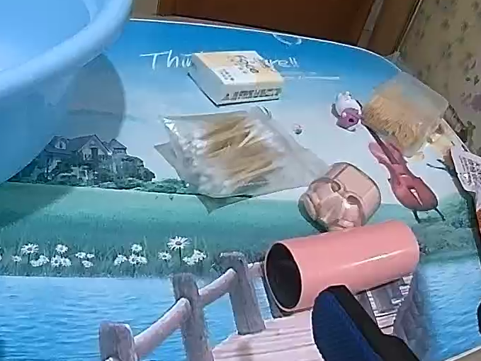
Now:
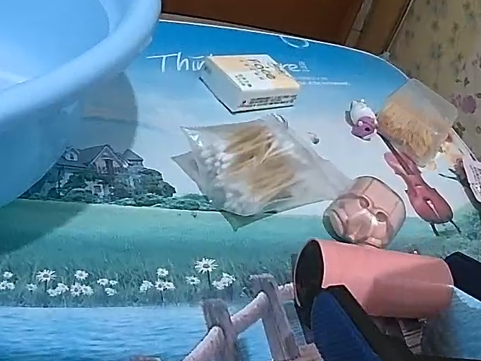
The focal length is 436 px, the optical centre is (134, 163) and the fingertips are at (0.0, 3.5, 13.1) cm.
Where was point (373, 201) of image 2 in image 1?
[345, 185]
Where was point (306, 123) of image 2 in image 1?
[291, 115]
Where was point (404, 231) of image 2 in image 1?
[379, 216]
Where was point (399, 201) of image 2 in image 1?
[374, 186]
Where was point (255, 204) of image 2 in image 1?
[228, 187]
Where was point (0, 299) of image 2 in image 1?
out of view
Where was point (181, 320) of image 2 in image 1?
[151, 291]
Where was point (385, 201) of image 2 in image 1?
[357, 186]
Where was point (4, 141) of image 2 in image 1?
out of view
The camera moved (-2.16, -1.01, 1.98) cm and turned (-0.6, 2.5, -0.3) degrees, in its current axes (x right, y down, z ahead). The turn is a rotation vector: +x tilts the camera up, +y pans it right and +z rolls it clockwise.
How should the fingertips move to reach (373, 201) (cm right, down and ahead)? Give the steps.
Match in image 1: (345, 185)
Lens distortion: too large to triangulate
Estimated depth: about 22.0 cm
Right of the camera: about 13.6 cm
Down from the camera: about 2.2 cm
From the fingertips = (right, down, depth) - fingertips = (13.6, 2.2, 22.0) - (0.0, 3.5, 13.1) = (13.6, -1.3, 8.9) cm
If I closed now, would that point be between the fingertips? no
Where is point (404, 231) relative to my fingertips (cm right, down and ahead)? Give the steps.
Match in image 1: (379, 216)
Lens distortion: too large to triangulate
Estimated depth: about 24.4 cm
Right of the camera: about 17.7 cm
Down from the camera: about 4.5 cm
From the fingertips = (right, down, depth) - fingertips = (17.7, 4.5, 24.4) - (0.0, 3.5, 13.1) = (17.7, 1.0, 11.3) cm
If I closed now, would that point be between the fingertips? no
